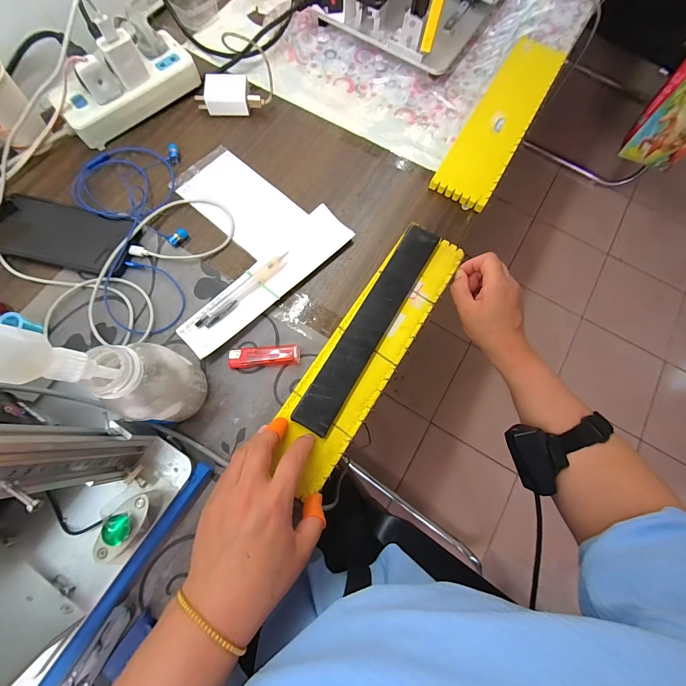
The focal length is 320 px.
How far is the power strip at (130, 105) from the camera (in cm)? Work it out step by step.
Endpoints: (67, 124), (184, 48)
Real size ≈ 19.6 cm
Size in pixels = √((184 − 67)² + (124 − 48)²) = 140 px
Depth = focal length × real size / size in pixels = 320 × 19.6 / 140 = 44.8 cm
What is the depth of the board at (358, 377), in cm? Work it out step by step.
Endpoints: (454, 243), (297, 494)
Real size ≈ 33.9 cm
Size in pixels = √((454 − 297)² + (494 − 243)²) = 296 px
Depth = focal length × real size / size in pixels = 320 × 33.9 / 296 = 36.6 cm
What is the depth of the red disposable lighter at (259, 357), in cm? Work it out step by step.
Endpoints: (228, 360), (299, 353)
Real size ≈ 8.2 cm
Size in pixels = √((299 − 228)² + (360 − 353)²) = 71 px
Depth = focal length × real size / size in pixels = 320 × 8.2 / 71 = 37.0 cm
